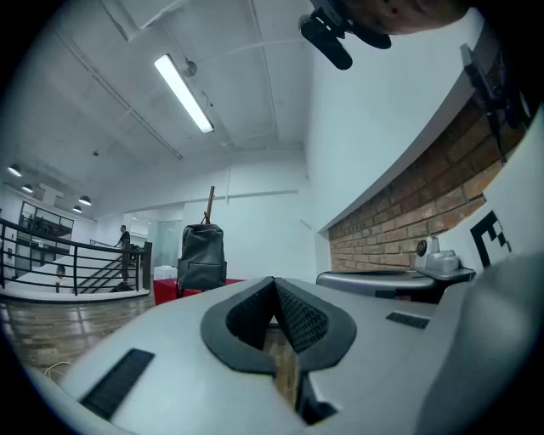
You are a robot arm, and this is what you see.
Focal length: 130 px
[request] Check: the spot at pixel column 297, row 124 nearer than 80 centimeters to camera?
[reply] No
